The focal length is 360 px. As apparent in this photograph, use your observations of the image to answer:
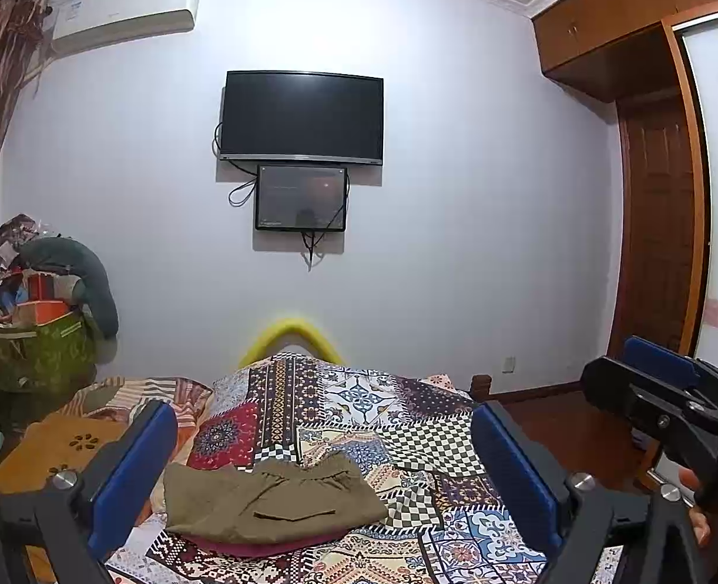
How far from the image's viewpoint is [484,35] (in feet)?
5.49

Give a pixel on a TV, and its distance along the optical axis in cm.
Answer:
(302,117), 147.3 cm

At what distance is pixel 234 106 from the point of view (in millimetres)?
1397

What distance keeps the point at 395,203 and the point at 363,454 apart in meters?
1.31

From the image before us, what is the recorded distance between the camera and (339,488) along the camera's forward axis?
51.1 cm

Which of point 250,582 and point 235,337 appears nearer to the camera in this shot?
point 250,582

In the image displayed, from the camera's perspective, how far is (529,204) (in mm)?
1892

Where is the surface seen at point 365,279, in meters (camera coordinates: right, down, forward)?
(0.030, -0.059, 1.737)

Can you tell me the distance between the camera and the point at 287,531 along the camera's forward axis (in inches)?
15.78

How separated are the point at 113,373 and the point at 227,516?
1529mm

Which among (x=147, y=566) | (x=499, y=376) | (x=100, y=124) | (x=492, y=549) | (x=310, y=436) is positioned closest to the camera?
(x=147, y=566)

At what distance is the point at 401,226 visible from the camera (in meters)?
1.73

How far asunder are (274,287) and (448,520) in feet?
4.42

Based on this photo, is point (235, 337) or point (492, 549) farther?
point (235, 337)

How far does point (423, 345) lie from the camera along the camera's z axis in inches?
73.80

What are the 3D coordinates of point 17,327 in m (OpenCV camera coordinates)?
(-1.358, 0.131, 0.957)

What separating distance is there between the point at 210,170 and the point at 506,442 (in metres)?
1.68

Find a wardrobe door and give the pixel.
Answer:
(657, 229)

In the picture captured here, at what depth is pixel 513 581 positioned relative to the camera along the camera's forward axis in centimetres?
31.4
